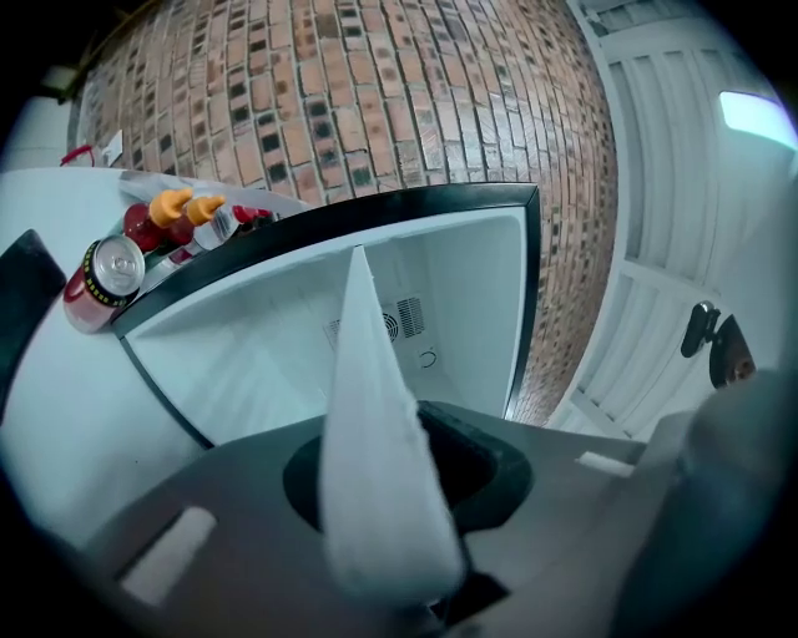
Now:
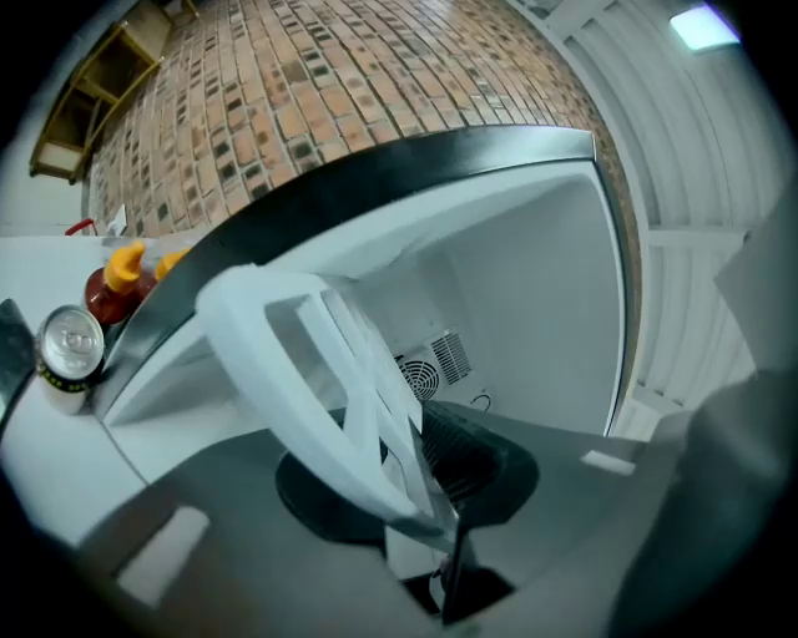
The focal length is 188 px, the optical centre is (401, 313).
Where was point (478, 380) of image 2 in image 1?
[428, 339]
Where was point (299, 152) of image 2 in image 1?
[315, 110]
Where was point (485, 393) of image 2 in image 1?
[432, 350]
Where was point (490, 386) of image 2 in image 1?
[437, 346]
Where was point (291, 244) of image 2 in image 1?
[339, 235]
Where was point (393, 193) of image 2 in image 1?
[389, 221]
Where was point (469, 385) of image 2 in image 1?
[421, 341]
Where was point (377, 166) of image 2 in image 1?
[384, 206]
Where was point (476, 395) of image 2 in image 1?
[425, 351]
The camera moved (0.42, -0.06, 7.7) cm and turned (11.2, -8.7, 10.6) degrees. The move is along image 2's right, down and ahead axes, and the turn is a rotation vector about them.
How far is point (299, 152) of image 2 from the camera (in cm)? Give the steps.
In image 1: (315, 110)
Lens distortion: too large to triangulate
Depth: about 30.2 cm
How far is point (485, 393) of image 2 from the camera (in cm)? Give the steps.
In image 1: (432, 350)
Lens distortion: too large to triangulate
Depth: about 32.1 cm
